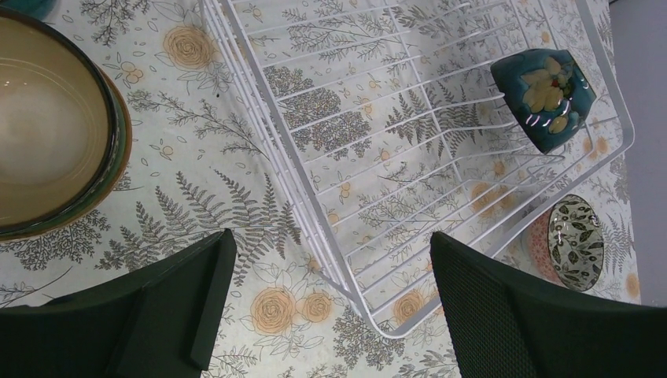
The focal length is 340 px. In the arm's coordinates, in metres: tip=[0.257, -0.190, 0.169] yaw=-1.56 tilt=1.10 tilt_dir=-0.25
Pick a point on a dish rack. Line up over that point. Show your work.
Dish rack: pixel (427, 179)
Going straight down, the gripper lands at: (246, 240)
Error right in the picture ≈ 0.202 m
Error up in the picture ≈ 0.073 m
Picture right, in the arm's axes = (cos(yaw), sin(yaw)) = (cos(-1.56), sin(-1.56)) = (0.011, -1.000)
Picture up, in the arm's axes = (-sin(yaw), cos(yaw)) = (1.000, 0.011)
Move = error right × picture right + error up × picture up = 0.202 × (0.011, -1.000) + 0.073 × (1.000, 0.011) = (0.075, -0.201) m
Target = tip + move = (0.257, -0.190) + (0.075, -0.201) = (0.332, -0.391) m
Length of the move = √(0.075² + (-0.201)²) = 0.215 m
Lined up already (within 0.02 m)? 0.215 ≥ 0.02, so no
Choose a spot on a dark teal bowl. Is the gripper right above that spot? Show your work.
Dark teal bowl: pixel (543, 84)
Going straight down, the gripper lands at: (246, 240)
Error right in the picture ≈ 0.260 m
Error up in the picture ≈ 0.155 m
Picture right, in the arm's axes = (cos(yaw), sin(yaw)) = (cos(-1.56), sin(-1.56)) = (0.011, -1.000)
Picture up, in the arm's axes = (-sin(yaw), cos(yaw)) = (1.000, 0.011)
Move = error right × picture right + error up × picture up = 0.260 × (0.011, -1.000) + 0.155 × (1.000, 0.011) = (0.158, -0.258) m
Target = tip + move = (0.257, -0.190) + (0.158, -0.258) = (0.415, -0.448) m
Length of the move = √(0.158² + (-0.258)²) = 0.303 m
Lined up (within 0.02 m)? 0.303 ≥ 0.02, so no
